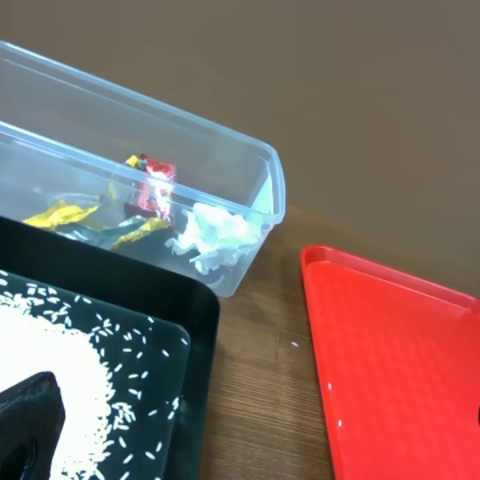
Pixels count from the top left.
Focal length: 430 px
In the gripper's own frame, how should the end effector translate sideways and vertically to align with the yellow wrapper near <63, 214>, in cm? 16.7 centimeters left / 5.8 centimeters down
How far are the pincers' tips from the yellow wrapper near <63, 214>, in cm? 30.0 centimeters
